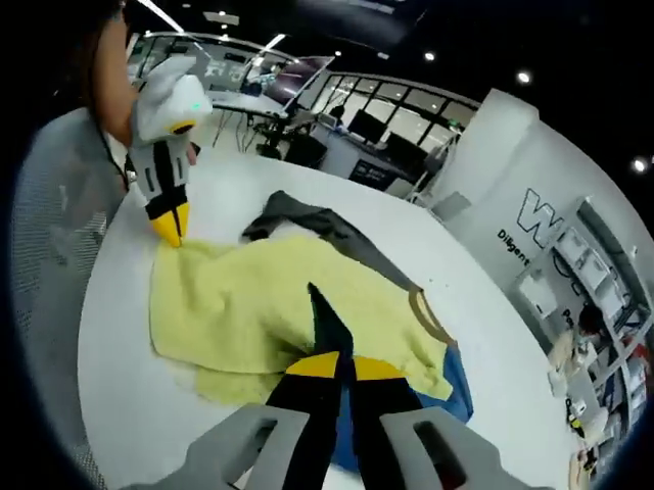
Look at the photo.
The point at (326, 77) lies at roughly 466 centimeters from the camera.
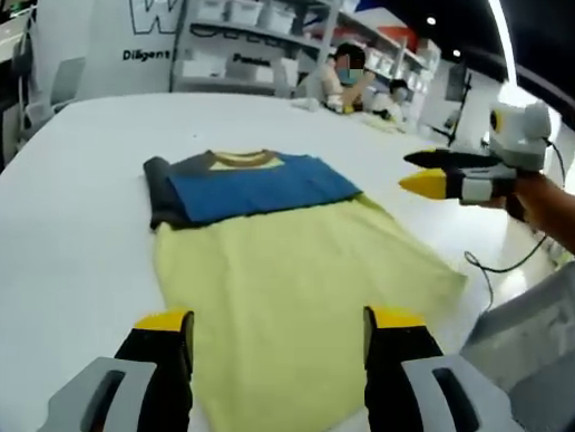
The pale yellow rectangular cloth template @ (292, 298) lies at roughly 22 centimeters from the camera.
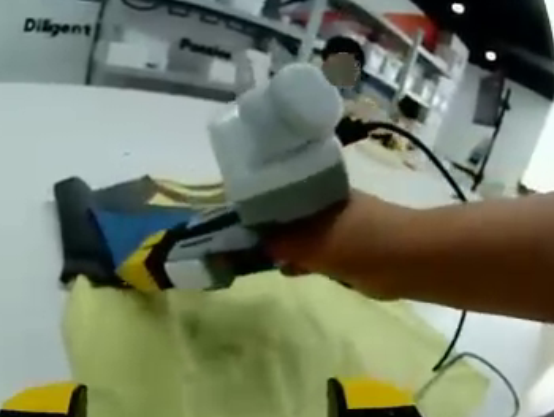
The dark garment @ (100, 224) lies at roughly 27 centimeters from the camera.
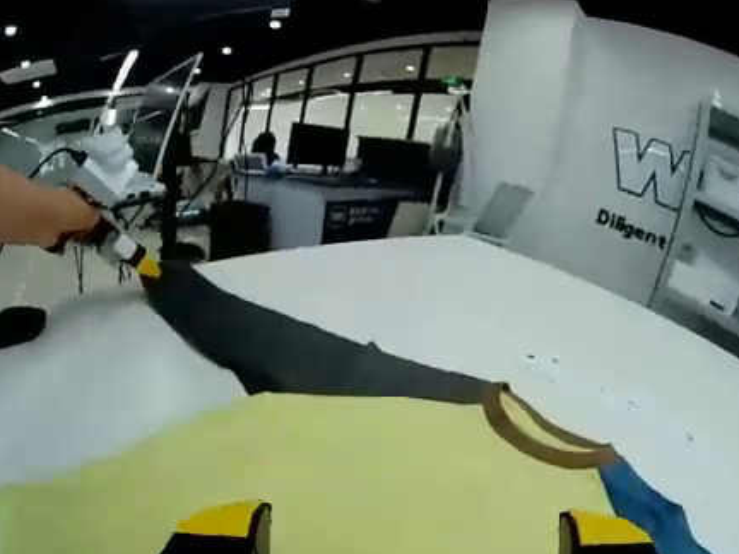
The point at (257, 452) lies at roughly 21 centimeters from the camera.
